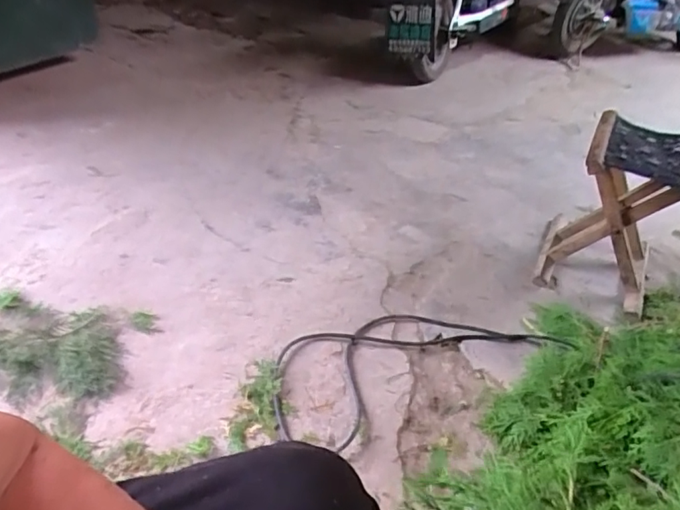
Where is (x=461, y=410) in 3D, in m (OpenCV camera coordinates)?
(0.227, 0.291, 0.960)

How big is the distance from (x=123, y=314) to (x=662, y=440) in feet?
3.034

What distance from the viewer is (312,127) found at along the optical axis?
65.92 inches

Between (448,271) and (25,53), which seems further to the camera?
(25,53)

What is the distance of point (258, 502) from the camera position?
326 millimetres

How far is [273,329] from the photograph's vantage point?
1024 mm

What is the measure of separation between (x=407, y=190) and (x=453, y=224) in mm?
162

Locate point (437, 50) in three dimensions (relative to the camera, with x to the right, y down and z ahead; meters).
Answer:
(0.408, -0.854, 2.142)

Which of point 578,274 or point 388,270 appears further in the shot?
point 578,274

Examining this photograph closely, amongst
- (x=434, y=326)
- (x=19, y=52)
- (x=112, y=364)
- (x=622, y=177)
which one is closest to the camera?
(x=112, y=364)

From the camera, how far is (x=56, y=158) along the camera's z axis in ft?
4.318

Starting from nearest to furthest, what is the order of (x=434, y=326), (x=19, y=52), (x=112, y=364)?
(x=112, y=364) → (x=434, y=326) → (x=19, y=52)

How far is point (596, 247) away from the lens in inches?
51.32

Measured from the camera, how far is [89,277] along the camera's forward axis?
1046mm

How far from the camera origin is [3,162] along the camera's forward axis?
49.69 inches

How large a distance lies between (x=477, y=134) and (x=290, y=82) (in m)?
0.735

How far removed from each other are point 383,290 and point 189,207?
561 mm

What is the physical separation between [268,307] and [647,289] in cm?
88.6

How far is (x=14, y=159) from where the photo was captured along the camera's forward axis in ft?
4.226

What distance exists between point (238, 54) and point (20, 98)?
82.9cm

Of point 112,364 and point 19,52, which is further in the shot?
point 19,52

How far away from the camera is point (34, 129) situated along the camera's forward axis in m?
1.383

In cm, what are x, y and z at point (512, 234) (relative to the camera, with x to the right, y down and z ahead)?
(44.1, -5.2, 131.5)
